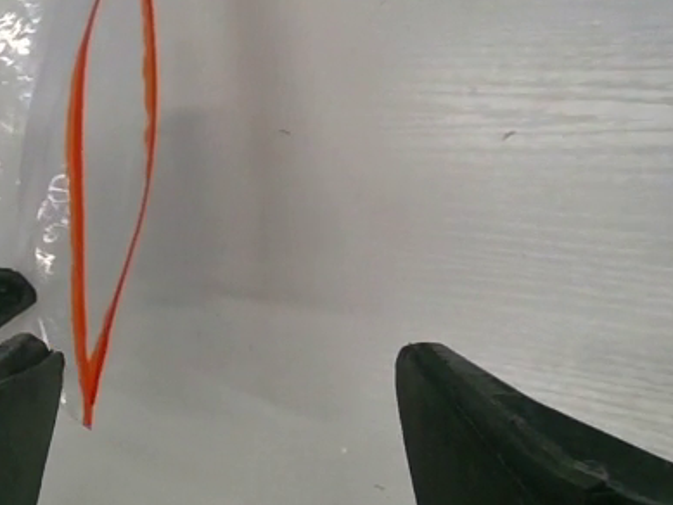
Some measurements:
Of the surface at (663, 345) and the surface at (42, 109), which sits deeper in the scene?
Of the two, the surface at (663, 345) and the surface at (42, 109), the farther is the surface at (42, 109).

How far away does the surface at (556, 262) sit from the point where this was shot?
The camera is separated from the surface at (556, 262) by 29.1 cm.

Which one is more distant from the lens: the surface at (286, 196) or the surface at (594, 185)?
From the camera's viewpoint, the farther of the surface at (286, 196) and the surface at (594, 185) is the surface at (286, 196).

